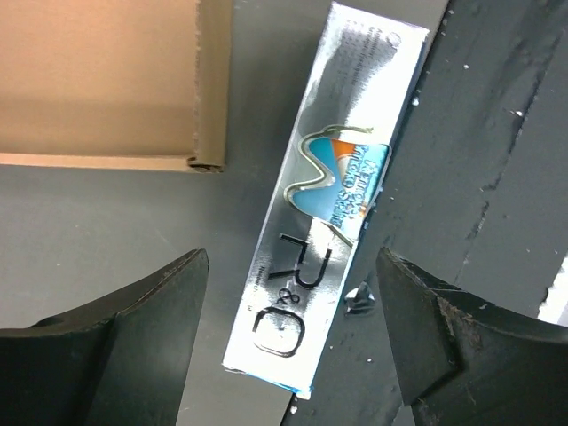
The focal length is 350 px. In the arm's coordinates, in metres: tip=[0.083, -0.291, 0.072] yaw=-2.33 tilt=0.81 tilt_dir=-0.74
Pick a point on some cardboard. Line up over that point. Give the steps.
Cardboard: pixel (113, 83)
Going straight down, the gripper lands at: (292, 251)
Offset right in the picture ≈ -0.106 m
Offset up in the picture ≈ 0.093 m
Picture right, in the arm's axes = (cos(yaw), sin(yaw)) = (cos(-2.33), sin(-2.33)) = (-0.688, -0.725)
Picture up, in the arm's axes = (-sin(yaw), cos(yaw)) = (0.725, -0.688)
Move = offset right × picture right + offset up × picture up = -0.106 × (-0.688, -0.725) + 0.093 × (0.725, -0.688) = (0.140, 0.013) m
Target = tip + move = (0.083, -0.291) + (0.140, 0.013) = (0.223, -0.278) m
Distance to move = √(0.140² + 0.013²) = 0.141 m
Lined up to begin with (within 0.02 m)? 0.141 ≥ 0.02, so no
